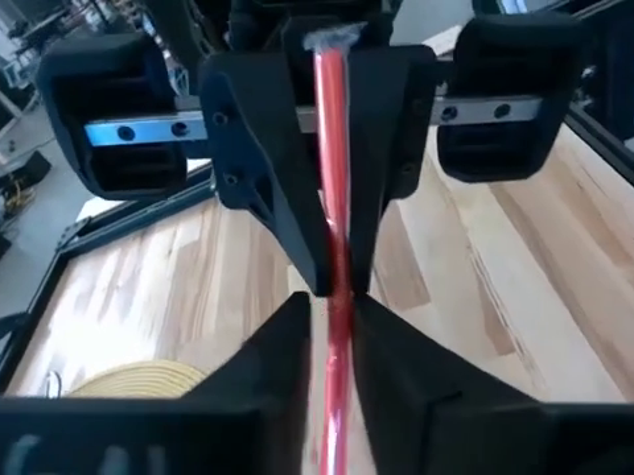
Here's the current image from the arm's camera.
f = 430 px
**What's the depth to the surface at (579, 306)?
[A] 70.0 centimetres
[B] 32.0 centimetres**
B

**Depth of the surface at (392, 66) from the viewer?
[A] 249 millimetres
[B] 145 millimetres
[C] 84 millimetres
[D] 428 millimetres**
B

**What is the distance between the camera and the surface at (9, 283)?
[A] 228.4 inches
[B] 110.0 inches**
B

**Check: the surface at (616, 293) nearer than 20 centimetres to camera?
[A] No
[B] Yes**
A

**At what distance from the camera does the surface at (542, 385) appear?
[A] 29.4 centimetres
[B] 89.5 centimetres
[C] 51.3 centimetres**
A

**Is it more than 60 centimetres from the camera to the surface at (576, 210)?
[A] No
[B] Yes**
A

